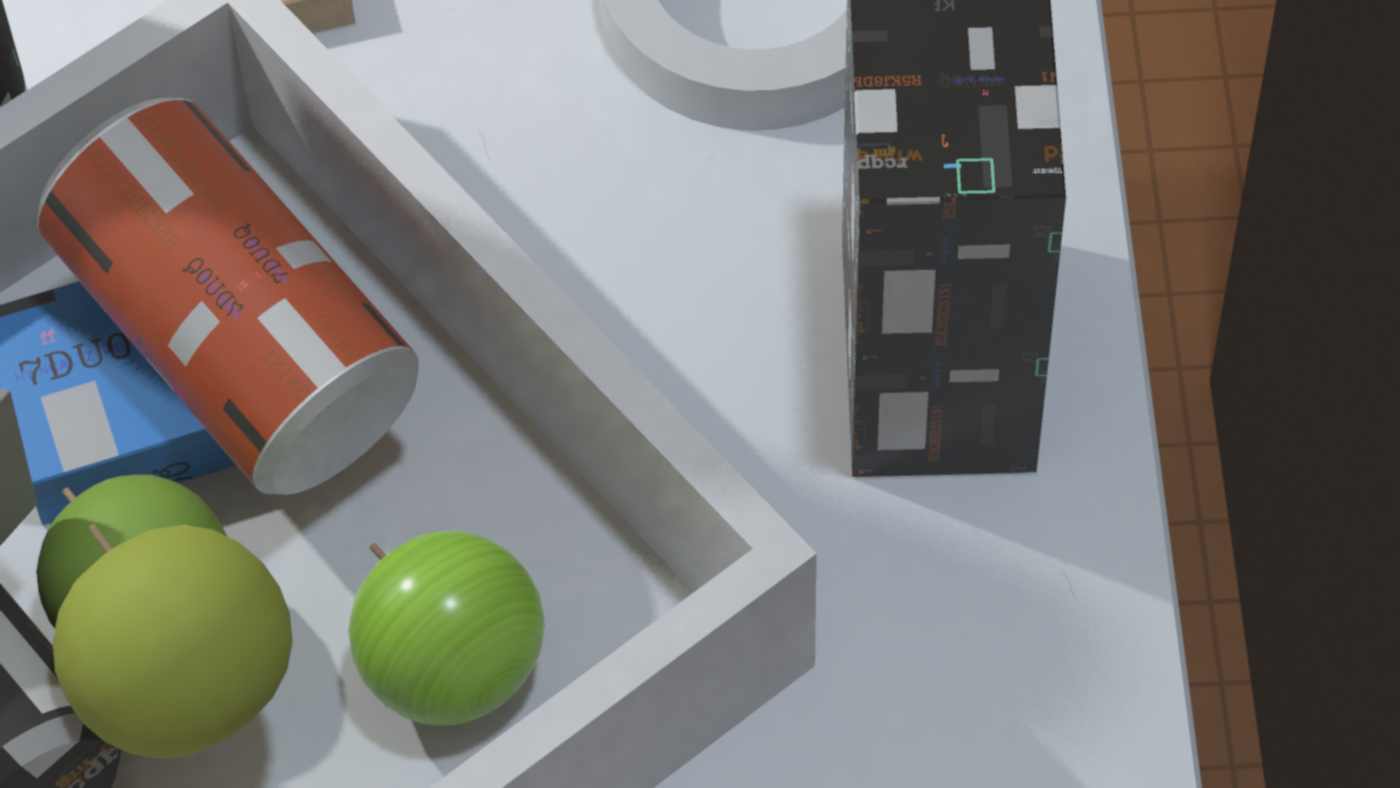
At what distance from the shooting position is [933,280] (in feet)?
3.937

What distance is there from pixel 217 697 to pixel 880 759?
0.221 meters

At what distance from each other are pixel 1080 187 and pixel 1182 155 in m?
0.840

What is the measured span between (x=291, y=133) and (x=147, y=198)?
111mm

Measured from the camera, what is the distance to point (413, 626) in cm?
120.9

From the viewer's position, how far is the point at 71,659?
1.161 meters

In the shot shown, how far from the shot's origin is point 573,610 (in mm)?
1276

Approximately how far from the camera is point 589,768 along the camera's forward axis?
1199mm

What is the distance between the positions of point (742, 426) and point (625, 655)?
14.9 centimetres

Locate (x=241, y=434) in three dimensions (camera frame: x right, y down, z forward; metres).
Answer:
(-0.143, 0.013, 1.230)

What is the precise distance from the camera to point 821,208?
1358mm

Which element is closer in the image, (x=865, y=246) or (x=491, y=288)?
(x=865, y=246)

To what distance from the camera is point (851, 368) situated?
1279 mm

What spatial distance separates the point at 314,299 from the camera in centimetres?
123.3

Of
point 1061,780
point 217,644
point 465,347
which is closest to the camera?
point 217,644

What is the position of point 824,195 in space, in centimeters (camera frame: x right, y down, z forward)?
(4.3, -6.9, 136.1)

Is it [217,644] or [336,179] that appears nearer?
[217,644]
